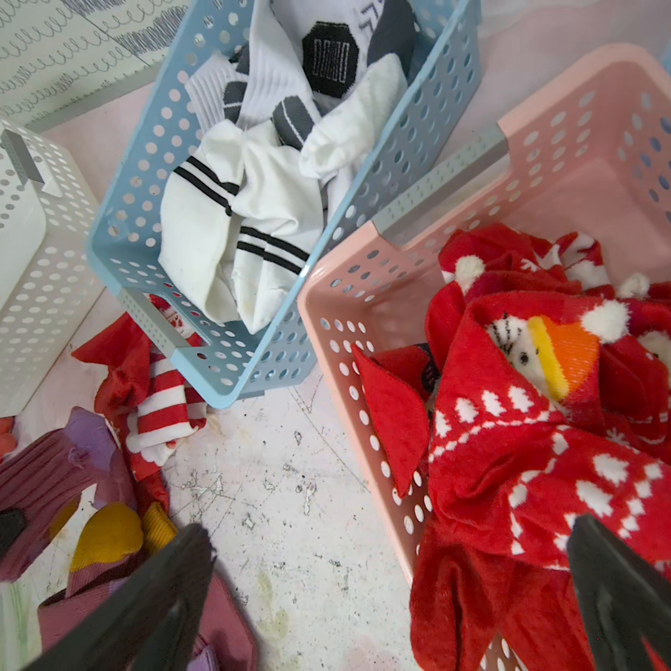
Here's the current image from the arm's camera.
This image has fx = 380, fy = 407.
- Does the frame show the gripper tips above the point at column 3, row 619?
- Yes.
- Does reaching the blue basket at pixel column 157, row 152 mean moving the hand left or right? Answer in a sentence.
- To line up with the blue basket at pixel column 157, row 152, the gripper must shift left.
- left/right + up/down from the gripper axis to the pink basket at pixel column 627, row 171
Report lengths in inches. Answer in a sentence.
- The end effector points straight at the pink basket at pixel column 627, row 171 after shifting 5.6 inches to the right and 2.6 inches up.
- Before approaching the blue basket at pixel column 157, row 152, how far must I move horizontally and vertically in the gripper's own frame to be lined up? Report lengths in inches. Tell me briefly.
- Go 7.7 inches to the left and 2.8 inches up.
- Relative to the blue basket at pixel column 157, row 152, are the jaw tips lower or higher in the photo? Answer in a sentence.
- In the photo, the jaw tips appear lower than the blue basket at pixel column 157, row 152.
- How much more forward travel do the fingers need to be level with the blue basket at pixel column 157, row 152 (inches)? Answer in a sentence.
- Along the tool axis, the blue basket at pixel column 157, row 152 sits beyond the tool tip by 11.1 inches.
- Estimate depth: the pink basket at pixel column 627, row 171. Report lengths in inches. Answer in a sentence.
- Relative to the camera, the pink basket at pixel column 627, row 171 sits at a depth of 8.9 inches.
